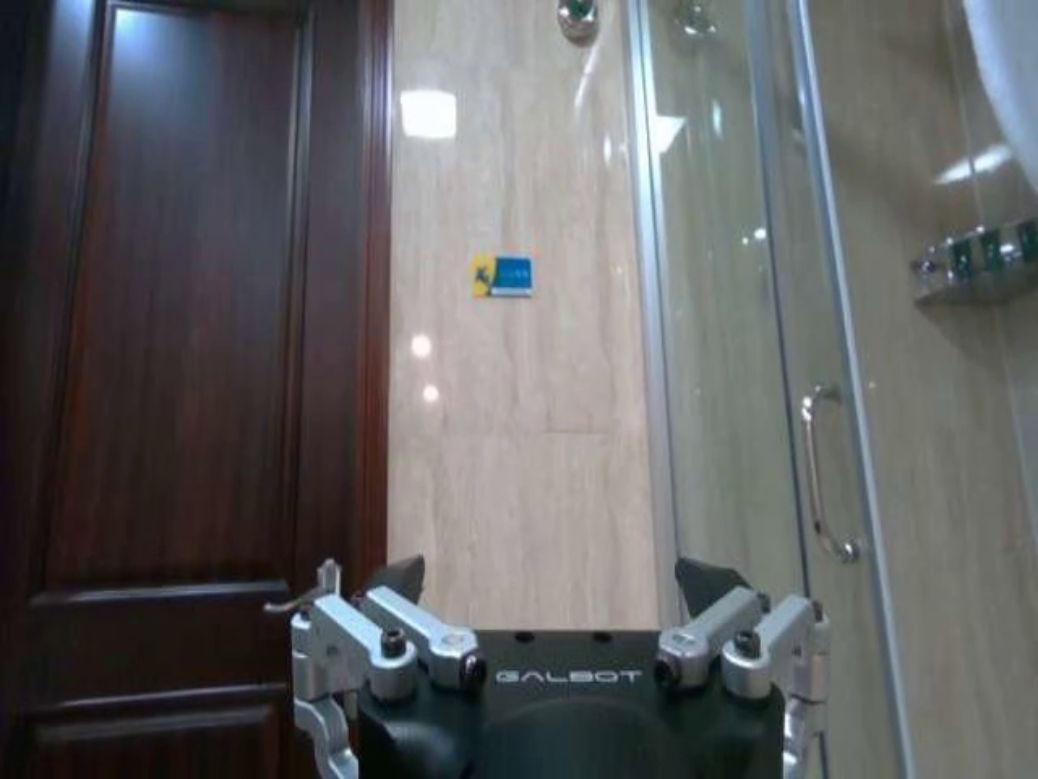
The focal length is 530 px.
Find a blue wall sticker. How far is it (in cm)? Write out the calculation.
Location: (503, 276)
Opposite edges: (474, 276), (532, 276)
Span in the image = 532 - 474 = 58 px
Actual span ≈ 11.5 cm
Distance = focal length * actual span / span in the image = 530 * 11.5 / 58 = 105.1 cm
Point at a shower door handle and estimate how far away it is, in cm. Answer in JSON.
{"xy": [814, 473], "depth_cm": 61.7}
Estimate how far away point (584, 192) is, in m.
1.108
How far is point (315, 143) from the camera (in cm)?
113.0
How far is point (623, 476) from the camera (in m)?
1.014
